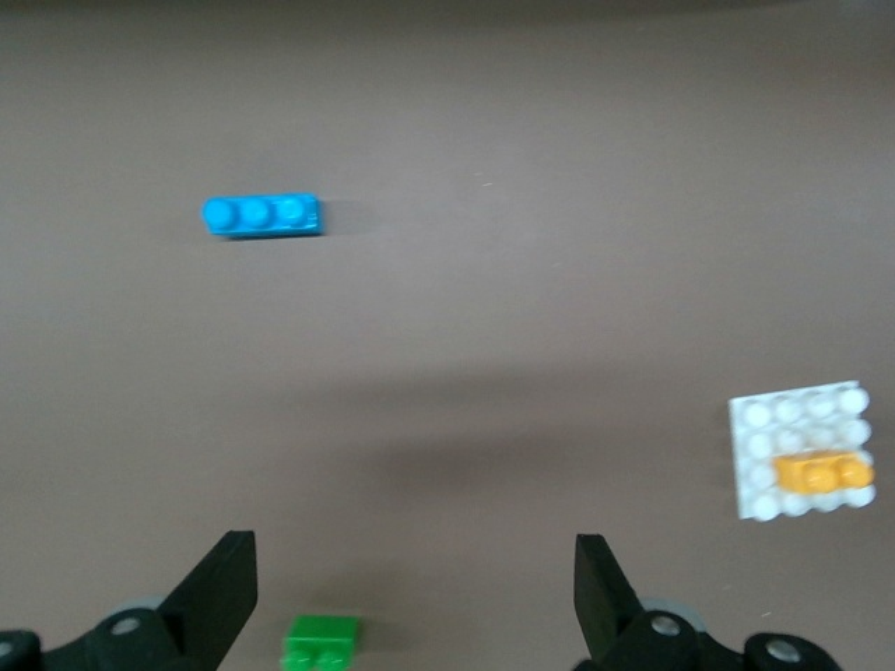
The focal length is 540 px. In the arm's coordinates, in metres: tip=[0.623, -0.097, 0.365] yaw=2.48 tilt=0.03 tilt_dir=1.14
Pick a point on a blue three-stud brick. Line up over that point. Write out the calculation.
Blue three-stud brick: pixel (277, 215)
Going straight down, the gripper lands at: (438, 359)
Offset right in the image: about -0.139 m
Offset up in the image: about 0.136 m
Image right, in the arm's axes = (cos(yaw), sin(yaw)) = (cos(2.48), sin(2.48)) = (-0.789, 0.614)
Image up, in the arm's axes = (-sin(yaw), cos(yaw)) = (-0.614, -0.789)
Move = offset right * image right + offset up * image up = -0.139 * (-0.789, 0.614) + 0.136 * (-0.614, -0.789) = (0.026, -0.193) m
Goal = tip + move = (0.623, -0.097) + (0.026, -0.193) = (0.649, -0.290) m
Length of the move = sqrt(0.026^2 + (-0.193)^2) = 0.195 m
Lined up before moving (within 0.02 m)? 0.195 >= 0.02, so no
